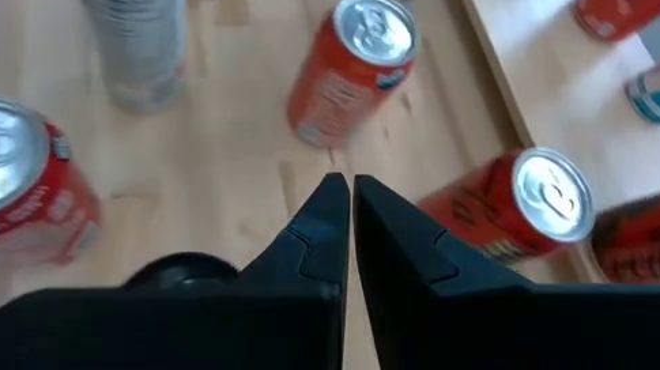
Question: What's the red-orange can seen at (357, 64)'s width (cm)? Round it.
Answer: approx. 6 cm

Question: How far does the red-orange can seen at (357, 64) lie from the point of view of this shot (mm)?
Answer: approx. 261 mm

